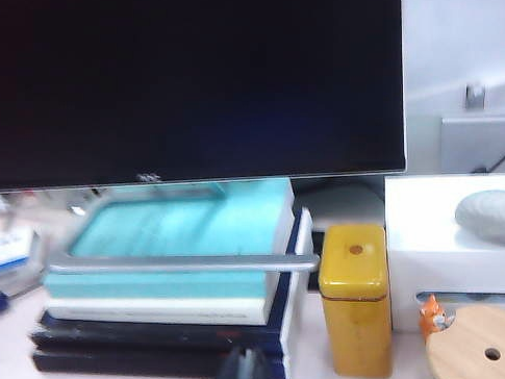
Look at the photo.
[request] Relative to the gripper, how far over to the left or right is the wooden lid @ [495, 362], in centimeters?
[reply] I'd say 17 centimeters right.
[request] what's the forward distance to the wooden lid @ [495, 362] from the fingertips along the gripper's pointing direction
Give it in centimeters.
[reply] Roughly 19 centimeters ahead of the tips.
